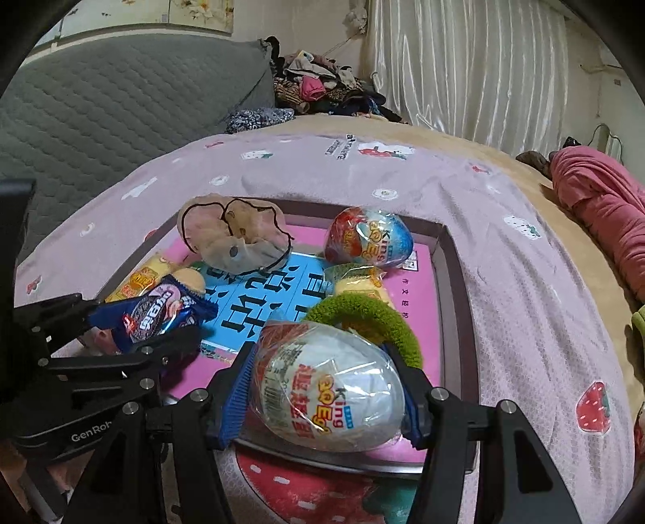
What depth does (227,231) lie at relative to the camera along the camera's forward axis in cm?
20.9

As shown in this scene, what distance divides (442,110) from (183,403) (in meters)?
2.525

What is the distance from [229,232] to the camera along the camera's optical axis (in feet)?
0.688

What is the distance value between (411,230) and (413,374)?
19.7cm

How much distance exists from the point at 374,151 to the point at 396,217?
40.2cm

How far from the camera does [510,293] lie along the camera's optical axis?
0.197 meters

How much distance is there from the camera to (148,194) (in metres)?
0.371

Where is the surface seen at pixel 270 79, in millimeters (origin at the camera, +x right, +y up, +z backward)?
(-320, 1298, -1172)

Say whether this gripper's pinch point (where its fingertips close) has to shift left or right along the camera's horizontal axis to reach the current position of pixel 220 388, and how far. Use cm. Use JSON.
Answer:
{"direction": "left", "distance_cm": 3.6}

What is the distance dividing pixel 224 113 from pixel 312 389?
1.229 metres

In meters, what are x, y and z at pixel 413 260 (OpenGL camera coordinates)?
(0.092, 0.021, -0.233)

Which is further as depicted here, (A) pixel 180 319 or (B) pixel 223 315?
(B) pixel 223 315

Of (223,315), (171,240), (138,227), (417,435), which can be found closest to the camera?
(417,435)

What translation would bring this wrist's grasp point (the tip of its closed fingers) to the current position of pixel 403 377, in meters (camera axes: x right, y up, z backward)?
(0.029, 0.002, 0.047)

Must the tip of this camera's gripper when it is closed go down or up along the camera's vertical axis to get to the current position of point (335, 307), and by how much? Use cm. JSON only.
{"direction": "up", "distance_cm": 2.2}

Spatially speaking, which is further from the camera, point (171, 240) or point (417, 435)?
point (171, 240)

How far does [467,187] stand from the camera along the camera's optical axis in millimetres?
379

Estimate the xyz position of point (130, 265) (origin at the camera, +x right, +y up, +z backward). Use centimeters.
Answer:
(-19.8, 1.7, -20.2)

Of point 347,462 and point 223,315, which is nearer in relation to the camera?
point 347,462

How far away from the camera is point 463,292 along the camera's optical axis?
17.1cm

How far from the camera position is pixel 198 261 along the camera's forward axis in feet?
0.788

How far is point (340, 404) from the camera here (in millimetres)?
72

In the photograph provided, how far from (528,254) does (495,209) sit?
0.117 m

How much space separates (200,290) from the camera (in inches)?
7.35

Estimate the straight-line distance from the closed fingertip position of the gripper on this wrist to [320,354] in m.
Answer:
0.049

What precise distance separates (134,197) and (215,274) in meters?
0.342

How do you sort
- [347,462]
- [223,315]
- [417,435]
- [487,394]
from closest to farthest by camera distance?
[417,435] < [347,462] < [487,394] < [223,315]
